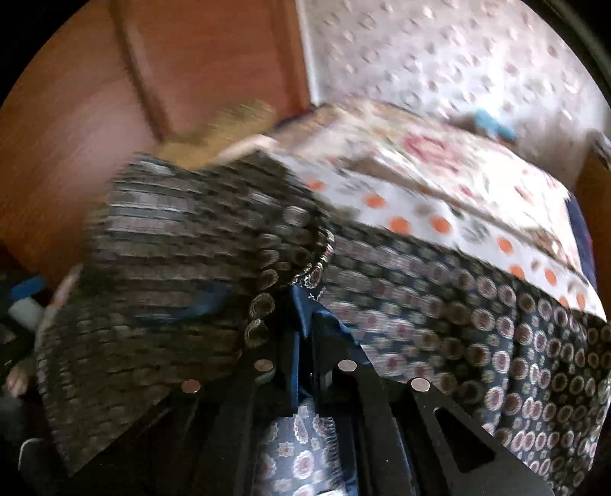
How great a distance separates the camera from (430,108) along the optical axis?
4.511 feet

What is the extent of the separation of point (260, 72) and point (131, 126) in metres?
0.518

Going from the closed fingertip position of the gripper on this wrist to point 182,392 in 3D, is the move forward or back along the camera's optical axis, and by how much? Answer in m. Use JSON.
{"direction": "back", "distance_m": 0.070}

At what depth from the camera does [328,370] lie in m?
0.073

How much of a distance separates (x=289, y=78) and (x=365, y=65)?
3.837ft

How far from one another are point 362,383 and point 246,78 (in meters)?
0.942

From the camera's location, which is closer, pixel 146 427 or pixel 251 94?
pixel 146 427

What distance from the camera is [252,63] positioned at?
0.630 metres

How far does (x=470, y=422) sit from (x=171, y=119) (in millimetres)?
822

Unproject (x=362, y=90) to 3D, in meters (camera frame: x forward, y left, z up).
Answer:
(1.598, -0.501, 1.459)

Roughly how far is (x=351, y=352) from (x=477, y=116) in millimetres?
2012

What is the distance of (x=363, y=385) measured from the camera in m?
0.062

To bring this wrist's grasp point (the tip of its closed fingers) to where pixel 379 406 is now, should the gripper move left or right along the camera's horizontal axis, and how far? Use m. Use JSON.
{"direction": "right", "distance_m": 0.019}

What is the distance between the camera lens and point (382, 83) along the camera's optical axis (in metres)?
1.454

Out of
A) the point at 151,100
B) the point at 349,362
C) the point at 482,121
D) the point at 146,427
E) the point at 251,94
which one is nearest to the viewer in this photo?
the point at 146,427

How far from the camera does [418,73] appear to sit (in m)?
1.216

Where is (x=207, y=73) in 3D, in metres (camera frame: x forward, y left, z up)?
(0.533, 0.310, 0.600)

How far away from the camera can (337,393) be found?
0.065 meters

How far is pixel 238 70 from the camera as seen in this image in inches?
23.99

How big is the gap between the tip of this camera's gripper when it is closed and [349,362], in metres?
0.058

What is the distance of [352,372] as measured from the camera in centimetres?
6.8

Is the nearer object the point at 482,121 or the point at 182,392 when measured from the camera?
the point at 182,392

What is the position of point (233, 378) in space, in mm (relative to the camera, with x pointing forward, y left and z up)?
(65, 22, -37)

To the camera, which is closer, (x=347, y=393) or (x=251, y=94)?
(x=347, y=393)

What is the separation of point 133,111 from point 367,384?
0.769 metres

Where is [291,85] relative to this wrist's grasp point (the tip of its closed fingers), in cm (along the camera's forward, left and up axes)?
(69.3, 5.5, 79.9)

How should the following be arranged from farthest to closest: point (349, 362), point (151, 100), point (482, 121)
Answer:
point (482, 121), point (151, 100), point (349, 362)
